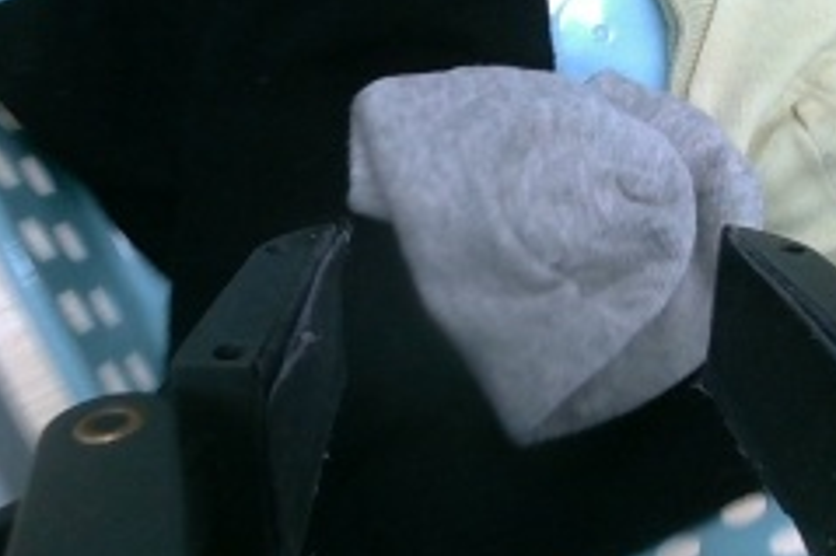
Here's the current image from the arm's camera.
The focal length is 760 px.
Input: To grab the bunched grey sock near (554, 236) from the side while staying clear of the black sock near (292, 43), approach from its left or right side, camera's view?
Output: right
Input: If you rotated the image a full 360 degrees, which side of the black sock near (292, 43) would the bunched grey sock near (554, 236) be on, right or left?
Output: right
